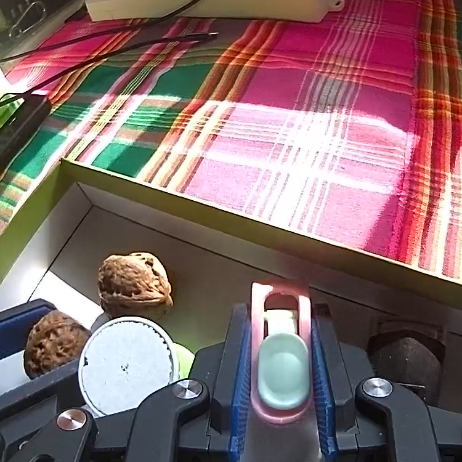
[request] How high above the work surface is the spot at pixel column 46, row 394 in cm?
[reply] 3.6 centimeters.
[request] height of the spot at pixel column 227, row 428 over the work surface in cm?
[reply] 5.0 centimeters.
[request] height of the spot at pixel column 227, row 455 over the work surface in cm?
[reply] 5.3 centimeters.
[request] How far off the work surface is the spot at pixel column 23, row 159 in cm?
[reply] 0.0 centimeters.
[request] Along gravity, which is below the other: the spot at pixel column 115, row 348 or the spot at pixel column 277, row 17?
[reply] The spot at pixel column 277, row 17.
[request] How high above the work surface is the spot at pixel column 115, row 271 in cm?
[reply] 2.8 centimeters.
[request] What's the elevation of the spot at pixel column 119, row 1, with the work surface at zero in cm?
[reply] 1.9 centimeters.
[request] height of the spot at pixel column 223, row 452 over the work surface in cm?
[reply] 5.4 centimeters.
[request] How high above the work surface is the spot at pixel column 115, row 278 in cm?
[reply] 2.8 centimeters.
